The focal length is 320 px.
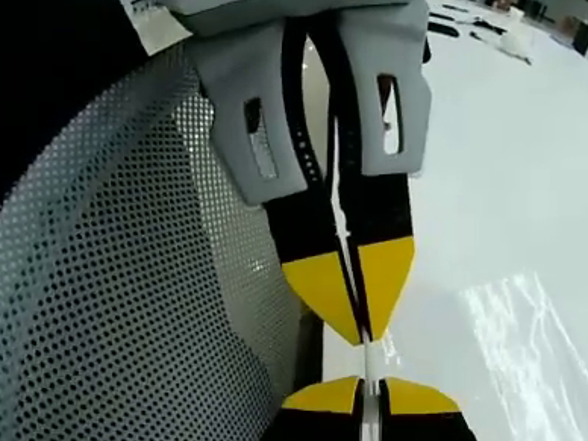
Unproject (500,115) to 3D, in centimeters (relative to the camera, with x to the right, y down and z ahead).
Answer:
(30.7, -16.5, 39.5)

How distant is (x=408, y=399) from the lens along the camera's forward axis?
8.5 centimetres

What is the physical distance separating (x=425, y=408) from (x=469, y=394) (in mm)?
132

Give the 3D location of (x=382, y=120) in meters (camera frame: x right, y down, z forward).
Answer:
(0.029, -0.034, 0.101)

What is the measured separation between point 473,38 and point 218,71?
886 mm

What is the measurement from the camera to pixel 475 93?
0.436 m

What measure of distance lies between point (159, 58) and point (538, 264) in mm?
343

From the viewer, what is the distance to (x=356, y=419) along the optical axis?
0.254 feet

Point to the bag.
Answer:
(365,364)

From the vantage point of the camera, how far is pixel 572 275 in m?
0.217

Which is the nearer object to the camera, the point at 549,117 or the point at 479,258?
the point at 479,258

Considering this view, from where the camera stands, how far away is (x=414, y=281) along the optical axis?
22.7 cm

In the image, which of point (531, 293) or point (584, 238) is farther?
point (584, 238)

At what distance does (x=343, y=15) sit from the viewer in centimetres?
8.8

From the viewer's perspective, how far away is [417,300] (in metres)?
0.216

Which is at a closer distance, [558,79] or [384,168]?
[384,168]

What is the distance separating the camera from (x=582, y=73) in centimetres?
69.3

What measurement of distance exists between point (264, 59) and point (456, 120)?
0.365 m
